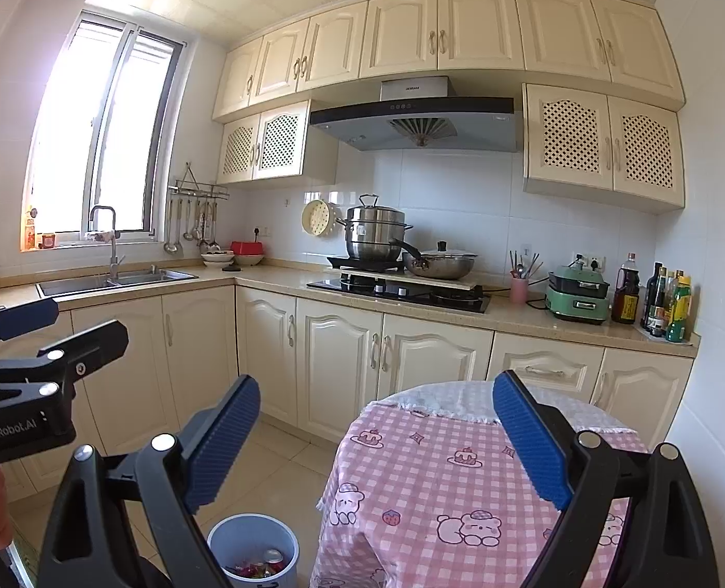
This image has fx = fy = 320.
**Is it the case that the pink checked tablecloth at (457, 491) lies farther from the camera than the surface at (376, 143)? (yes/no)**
no

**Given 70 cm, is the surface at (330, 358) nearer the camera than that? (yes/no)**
no

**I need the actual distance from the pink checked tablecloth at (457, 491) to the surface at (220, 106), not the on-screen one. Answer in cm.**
About 228.6 cm apart.

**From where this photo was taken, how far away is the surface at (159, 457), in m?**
I'd say 0.064 m.

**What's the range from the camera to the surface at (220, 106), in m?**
It's 1.703 m away.

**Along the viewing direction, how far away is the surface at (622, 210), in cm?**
It's roughly 113.9 cm from the lens.

